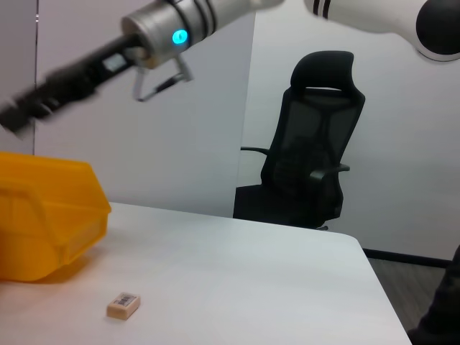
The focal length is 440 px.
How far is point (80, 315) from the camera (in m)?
0.436
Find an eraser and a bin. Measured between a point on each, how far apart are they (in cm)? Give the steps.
Eraser: at (123, 305), depth ≈ 43.8 cm
Bin: at (43, 216), depth ≈ 45.7 cm
Offset in the image plane ≈ 12.3 cm
Depth offset = 45.7 - 43.8 = 1.9 cm
Total distance = √(offset in the image plane² + depth offset²) = √(12.3² + 1.9²) = 12.4 cm
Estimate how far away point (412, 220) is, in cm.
269.6
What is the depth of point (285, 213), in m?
2.041
